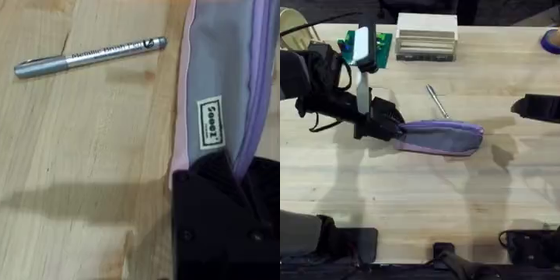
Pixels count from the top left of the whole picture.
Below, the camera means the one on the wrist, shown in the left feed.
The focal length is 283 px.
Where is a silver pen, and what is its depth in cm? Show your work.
Pixel: (90, 56)
Opposite edges: (14, 71), (167, 44)
Size in pixels = sqrt((167 - 14)^2 + (71 - 44)^2) = 155 px
Real size: about 14.4 cm
Depth = focal length * real size / size in pixels = 283 * 14.4 / 155 = 26.3 cm
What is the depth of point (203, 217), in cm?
13.2
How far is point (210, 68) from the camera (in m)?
0.208
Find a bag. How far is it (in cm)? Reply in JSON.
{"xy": [208, 122], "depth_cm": 20.1}
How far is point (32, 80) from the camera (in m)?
0.259
